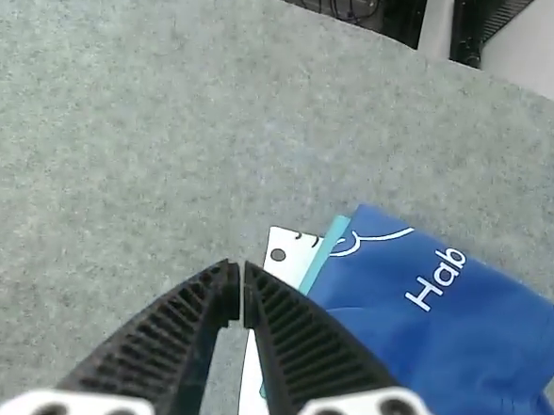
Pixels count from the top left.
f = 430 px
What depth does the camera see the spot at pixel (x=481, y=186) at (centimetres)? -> about 36.2 cm
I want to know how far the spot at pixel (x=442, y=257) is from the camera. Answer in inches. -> about 11.4 in
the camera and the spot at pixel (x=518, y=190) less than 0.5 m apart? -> yes
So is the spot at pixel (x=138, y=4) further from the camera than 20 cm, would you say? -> yes
